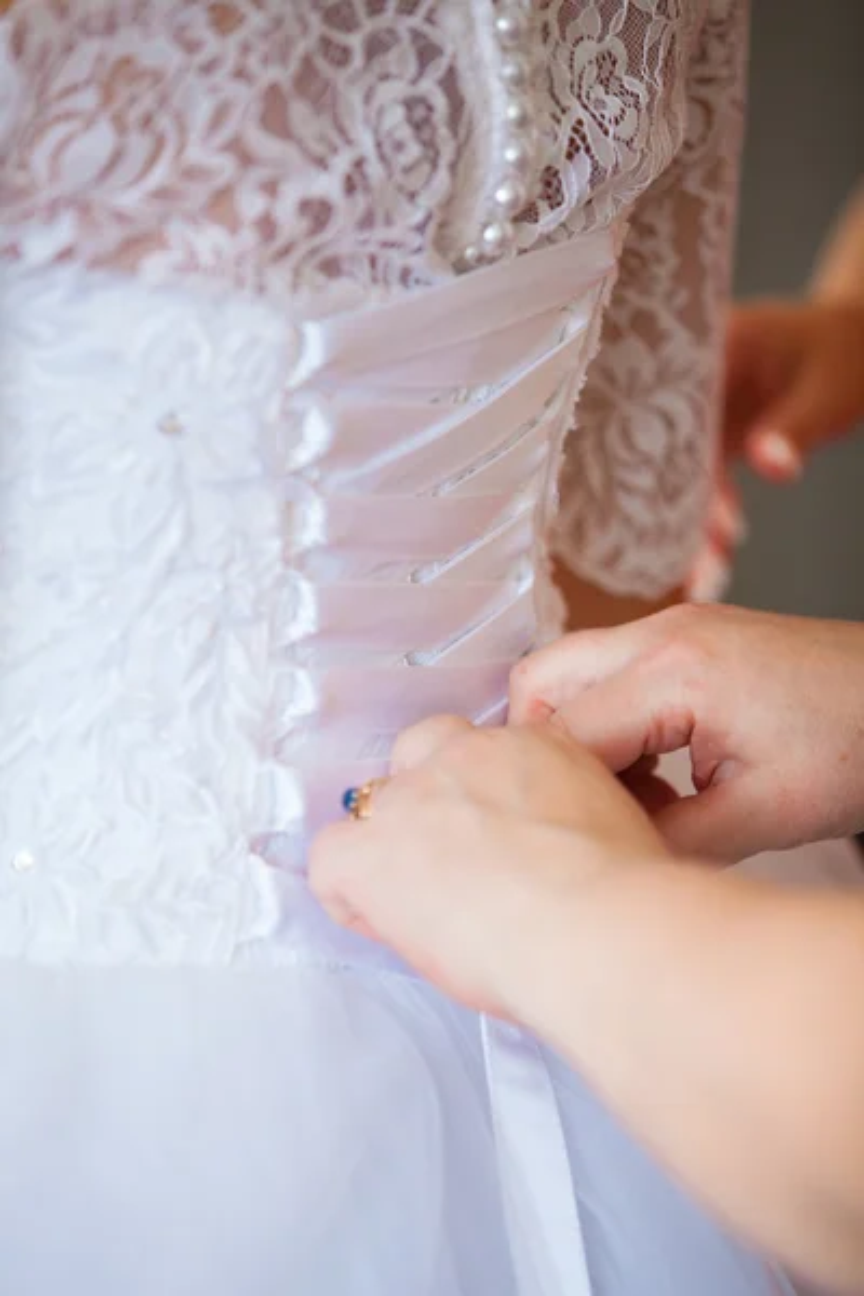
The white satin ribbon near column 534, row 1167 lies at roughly 716 millimeters from the camera.
